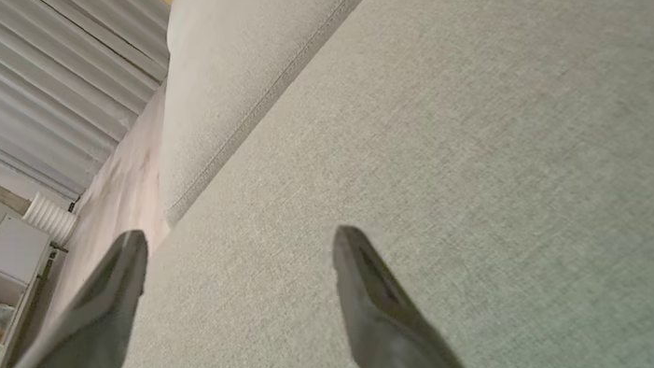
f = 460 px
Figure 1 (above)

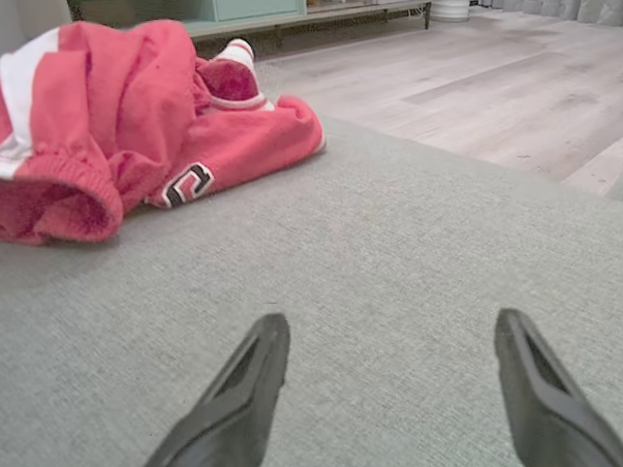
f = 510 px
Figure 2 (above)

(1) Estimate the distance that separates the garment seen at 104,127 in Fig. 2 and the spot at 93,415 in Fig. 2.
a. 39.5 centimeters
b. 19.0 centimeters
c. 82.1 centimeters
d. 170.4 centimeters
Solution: b. 19.0 centimeters
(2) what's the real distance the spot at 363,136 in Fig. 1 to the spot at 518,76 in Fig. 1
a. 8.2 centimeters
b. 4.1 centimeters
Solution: a. 8.2 centimeters
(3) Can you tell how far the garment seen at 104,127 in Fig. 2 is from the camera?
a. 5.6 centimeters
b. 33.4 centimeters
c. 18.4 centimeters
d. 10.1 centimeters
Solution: b. 33.4 centimeters
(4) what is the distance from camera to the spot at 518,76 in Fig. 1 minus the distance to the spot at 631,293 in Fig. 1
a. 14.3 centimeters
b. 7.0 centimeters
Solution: b. 7.0 centimeters
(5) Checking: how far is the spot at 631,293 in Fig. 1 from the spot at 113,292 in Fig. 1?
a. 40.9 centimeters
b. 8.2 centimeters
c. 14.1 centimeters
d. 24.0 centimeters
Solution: c. 14.1 centimeters
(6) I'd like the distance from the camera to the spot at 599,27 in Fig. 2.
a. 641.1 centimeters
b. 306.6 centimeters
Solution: b. 306.6 centimeters
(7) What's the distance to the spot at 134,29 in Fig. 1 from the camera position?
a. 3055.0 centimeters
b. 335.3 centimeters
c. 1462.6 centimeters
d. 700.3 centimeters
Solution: b. 335.3 centimeters
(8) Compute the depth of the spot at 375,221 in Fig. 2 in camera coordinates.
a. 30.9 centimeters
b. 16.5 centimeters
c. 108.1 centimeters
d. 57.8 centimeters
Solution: a. 30.9 centimeters
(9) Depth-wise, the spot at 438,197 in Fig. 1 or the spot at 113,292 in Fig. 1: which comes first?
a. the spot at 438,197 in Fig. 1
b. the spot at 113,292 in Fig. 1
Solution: b. the spot at 113,292 in Fig. 1
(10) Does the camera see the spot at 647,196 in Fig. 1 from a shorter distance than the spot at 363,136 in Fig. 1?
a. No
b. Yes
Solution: b. Yes
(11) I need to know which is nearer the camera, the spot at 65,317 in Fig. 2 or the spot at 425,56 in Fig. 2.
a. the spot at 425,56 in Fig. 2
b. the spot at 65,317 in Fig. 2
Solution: b. the spot at 65,317 in Fig. 2
